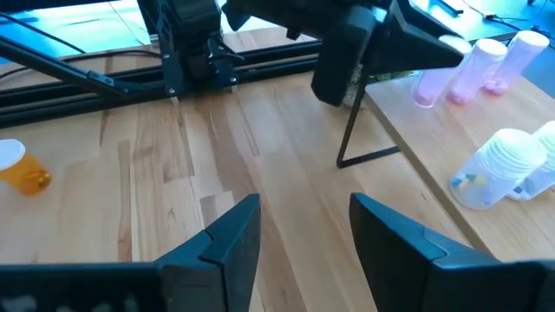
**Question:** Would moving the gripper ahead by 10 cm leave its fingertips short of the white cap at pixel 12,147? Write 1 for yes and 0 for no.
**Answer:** 1

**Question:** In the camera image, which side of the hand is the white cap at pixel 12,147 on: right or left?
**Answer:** left

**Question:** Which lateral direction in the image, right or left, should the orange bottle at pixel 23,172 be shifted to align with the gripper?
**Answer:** right

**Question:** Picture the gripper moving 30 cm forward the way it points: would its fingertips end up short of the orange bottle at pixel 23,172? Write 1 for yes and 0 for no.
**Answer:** 0

